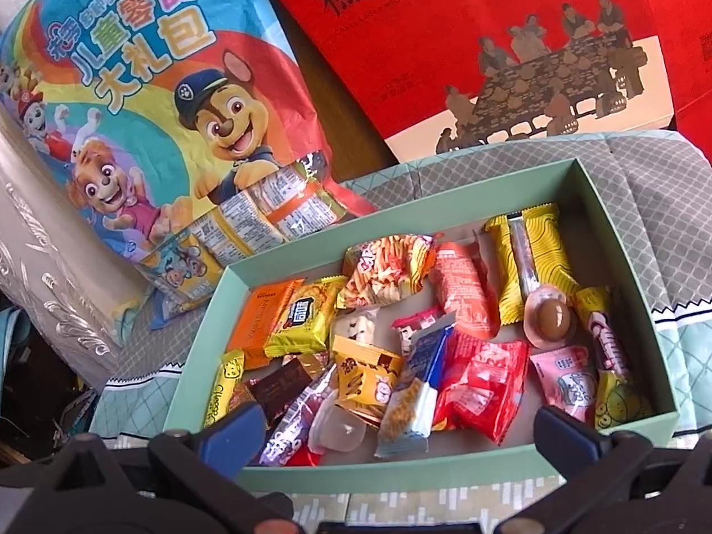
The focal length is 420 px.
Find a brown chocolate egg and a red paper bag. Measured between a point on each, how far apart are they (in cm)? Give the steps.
Brown chocolate egg: pixel (549, 318), depth ≈ 27.7 cm
Red paper bag: pixel (523, 36), depth ≈ 35.9 cm
Difference across the image ≈ 29.2 cm
Depth difference = 35.9 - 27.7 = 8.2 cm
Total distance = √(difference across the image² + depth difference²) = √(29.2² + 8.2²) = 30.3 cm
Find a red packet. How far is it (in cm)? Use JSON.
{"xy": [480, 385], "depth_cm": 25.4}
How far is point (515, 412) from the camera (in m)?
0.26
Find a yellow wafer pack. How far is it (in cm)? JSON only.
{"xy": [550, 249], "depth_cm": 31.1}
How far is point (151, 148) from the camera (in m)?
0.42
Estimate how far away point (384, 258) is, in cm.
36.9
